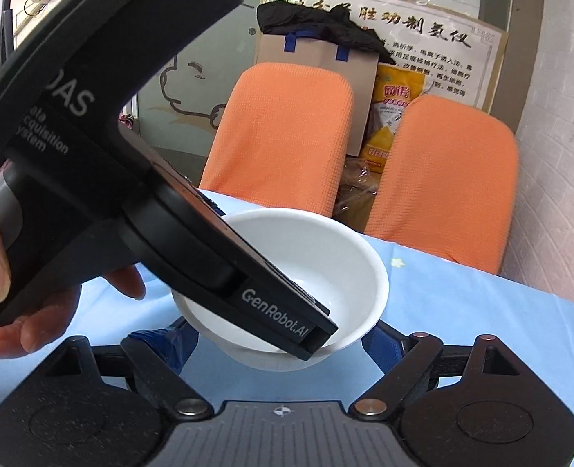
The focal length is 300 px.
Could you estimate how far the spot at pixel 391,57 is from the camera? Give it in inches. About 33.6 inches from the camera.
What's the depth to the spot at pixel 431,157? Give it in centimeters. The spot at pixel 431,157 sits about 69.1 centimeters away.
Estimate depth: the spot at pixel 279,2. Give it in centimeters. Roughly 91.7 centimeters.
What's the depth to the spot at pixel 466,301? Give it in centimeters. It's about 28.1 centimeters away.
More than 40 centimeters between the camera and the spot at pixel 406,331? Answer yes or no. No.
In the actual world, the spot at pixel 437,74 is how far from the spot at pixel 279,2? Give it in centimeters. 66.1 centimeters or so.
